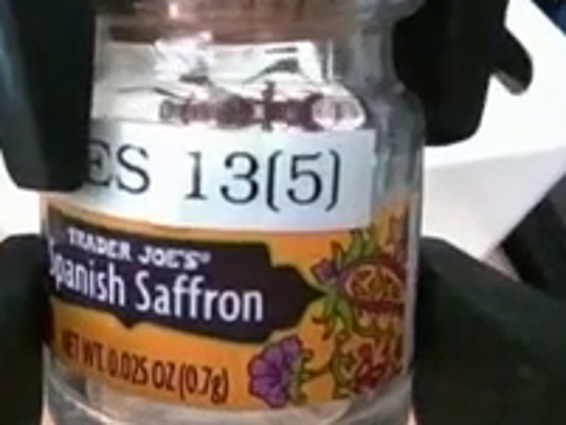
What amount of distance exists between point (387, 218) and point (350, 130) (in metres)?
0.01

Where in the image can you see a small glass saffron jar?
(235,257)

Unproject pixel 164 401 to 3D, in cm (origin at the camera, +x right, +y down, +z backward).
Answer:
(-1.1, 1.8, -8.7)

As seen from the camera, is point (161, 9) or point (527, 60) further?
point (527, 60)

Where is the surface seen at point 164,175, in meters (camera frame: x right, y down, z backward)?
(-0.011, -0.003, -0.081)

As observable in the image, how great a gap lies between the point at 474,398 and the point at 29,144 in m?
0.05

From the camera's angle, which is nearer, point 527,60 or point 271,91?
point 271,91

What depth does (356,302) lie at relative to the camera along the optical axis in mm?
87

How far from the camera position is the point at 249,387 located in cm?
8.6

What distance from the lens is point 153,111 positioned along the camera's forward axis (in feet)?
0.26

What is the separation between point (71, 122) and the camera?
0.261ft

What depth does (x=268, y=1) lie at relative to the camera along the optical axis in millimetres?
79

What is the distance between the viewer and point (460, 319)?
91 mm

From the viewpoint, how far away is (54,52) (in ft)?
0.25

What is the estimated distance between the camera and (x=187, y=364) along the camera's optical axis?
8.6 cm

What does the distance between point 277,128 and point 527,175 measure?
21.1 cm

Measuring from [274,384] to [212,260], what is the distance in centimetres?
1.3
